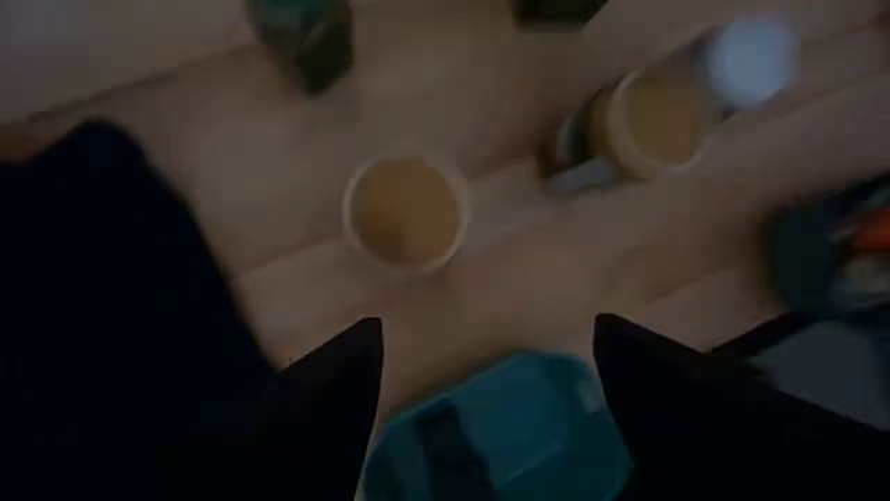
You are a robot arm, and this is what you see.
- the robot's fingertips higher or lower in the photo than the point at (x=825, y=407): higher
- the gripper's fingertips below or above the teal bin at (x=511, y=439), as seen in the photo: above
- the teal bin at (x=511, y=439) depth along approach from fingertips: 17 cm
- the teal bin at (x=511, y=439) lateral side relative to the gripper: right
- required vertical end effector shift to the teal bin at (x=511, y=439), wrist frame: down: 18 cm
